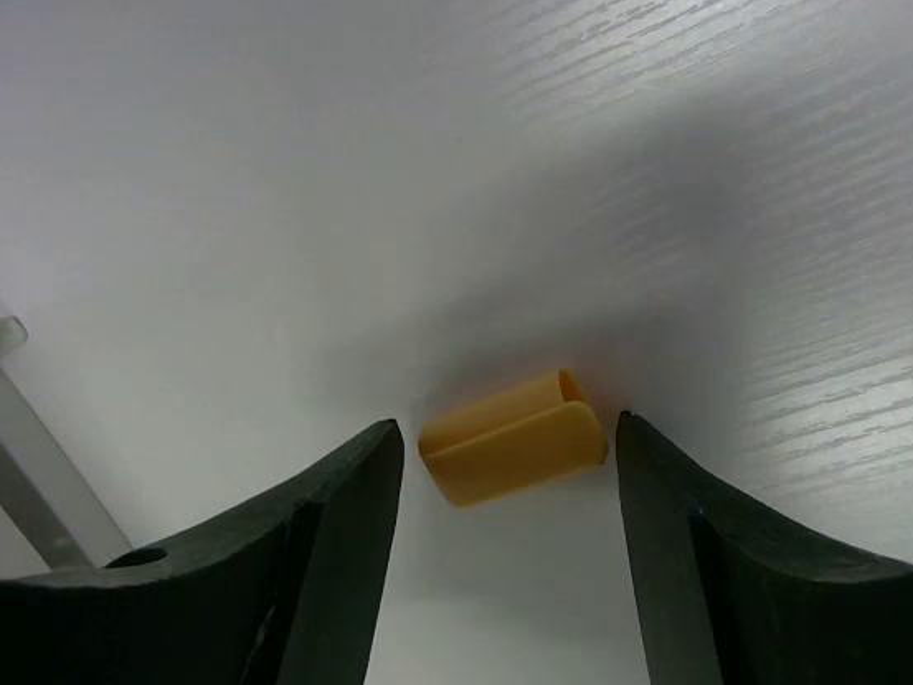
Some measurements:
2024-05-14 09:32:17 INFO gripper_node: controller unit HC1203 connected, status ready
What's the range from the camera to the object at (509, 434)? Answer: 14.1 centimeters
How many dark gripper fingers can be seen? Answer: There are two dark gripper fingers in view.
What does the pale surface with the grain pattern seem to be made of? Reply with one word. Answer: Wood
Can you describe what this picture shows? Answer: A small orange-yellow piece with a rolled, folded look lies on a pale surface between two dark gripper fingers, with a grey bar at the left edge.
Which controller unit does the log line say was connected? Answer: Unit HC1203
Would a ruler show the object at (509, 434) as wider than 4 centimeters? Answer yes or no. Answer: No
